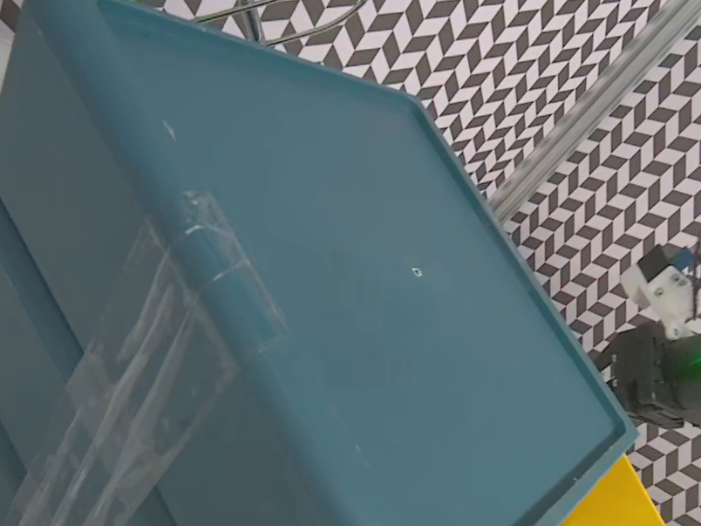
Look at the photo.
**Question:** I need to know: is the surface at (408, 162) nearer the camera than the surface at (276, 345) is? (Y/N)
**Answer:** N

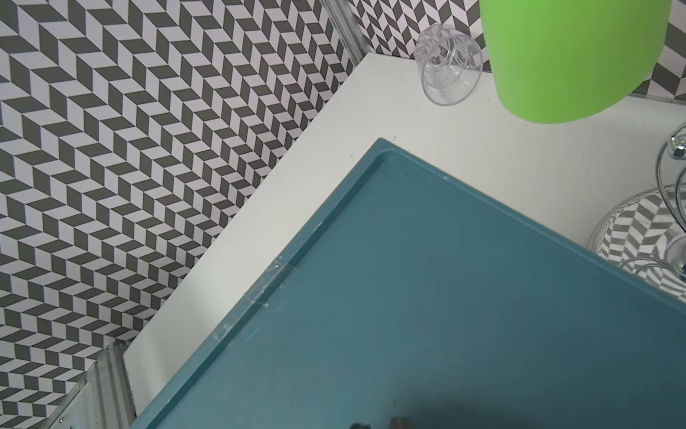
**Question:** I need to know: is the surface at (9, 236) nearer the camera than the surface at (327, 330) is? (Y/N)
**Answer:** N

